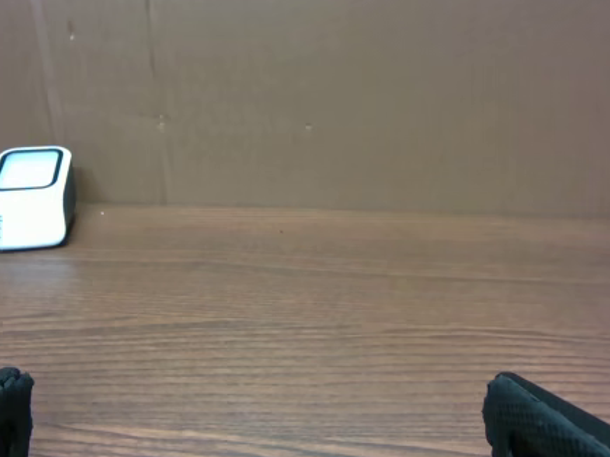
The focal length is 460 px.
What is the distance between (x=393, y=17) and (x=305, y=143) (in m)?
0.181

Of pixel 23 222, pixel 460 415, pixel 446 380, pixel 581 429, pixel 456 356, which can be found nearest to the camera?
pixel 581 429

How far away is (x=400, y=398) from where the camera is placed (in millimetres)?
333

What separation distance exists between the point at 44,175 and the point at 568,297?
0.578 meters

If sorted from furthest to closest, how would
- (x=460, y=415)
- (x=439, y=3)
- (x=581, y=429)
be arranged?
1. (x=439, y=3)
2. (x=460, y=415)
3. (x=581, y=429)

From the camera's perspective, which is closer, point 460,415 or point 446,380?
point 460,415

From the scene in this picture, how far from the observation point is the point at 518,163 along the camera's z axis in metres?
0.617

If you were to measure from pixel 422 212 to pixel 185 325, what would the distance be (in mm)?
377

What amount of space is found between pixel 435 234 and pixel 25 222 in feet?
1.570

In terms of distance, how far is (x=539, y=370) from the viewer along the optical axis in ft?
1.210

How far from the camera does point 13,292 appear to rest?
42.2 centimetres

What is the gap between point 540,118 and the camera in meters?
0.591

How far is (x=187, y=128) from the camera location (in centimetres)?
58.9

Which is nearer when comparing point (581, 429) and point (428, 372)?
point (581, 429)

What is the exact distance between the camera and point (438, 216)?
0.631 metres

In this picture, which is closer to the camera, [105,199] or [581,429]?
[581,429]

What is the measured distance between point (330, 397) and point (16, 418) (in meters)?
0.273

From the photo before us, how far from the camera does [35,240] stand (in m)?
0.487

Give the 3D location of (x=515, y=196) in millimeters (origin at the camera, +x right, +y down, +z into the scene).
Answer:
(283, -43, 638)

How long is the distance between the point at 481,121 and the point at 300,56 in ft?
0.795

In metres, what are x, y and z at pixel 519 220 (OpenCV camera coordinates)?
(0.284, -0.010, 0.629)

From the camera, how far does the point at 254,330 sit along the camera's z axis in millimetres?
393

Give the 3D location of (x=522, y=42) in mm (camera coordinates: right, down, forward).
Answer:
(254, -218, 552)
